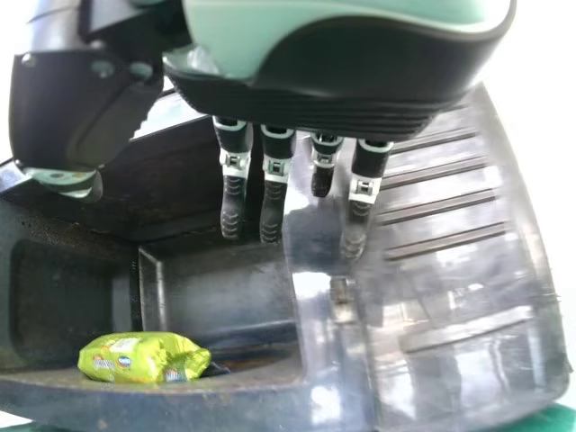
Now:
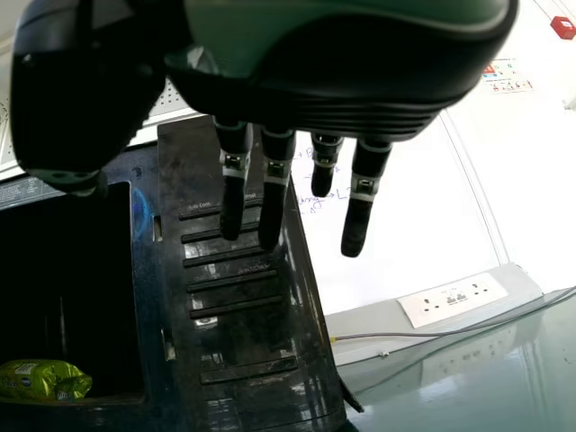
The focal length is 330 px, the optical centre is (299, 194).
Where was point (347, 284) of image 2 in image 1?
hidden
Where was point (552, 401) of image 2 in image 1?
out of view
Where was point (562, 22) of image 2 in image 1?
out of view
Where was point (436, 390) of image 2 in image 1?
hidden
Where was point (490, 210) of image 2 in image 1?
out of view
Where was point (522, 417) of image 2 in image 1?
out of view
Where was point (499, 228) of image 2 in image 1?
out of view
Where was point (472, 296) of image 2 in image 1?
out of view
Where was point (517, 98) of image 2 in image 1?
out of view
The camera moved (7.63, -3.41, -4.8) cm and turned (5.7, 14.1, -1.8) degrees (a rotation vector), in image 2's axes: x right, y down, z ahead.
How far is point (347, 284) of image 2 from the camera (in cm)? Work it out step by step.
In image 1: hidden, so can't triangulate
Depth by eye ≈ 73.7 cm
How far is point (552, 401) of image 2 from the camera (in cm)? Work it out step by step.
In image 1: out of view, so can't triangulate
Depth by eye ≈ 52.5 cm
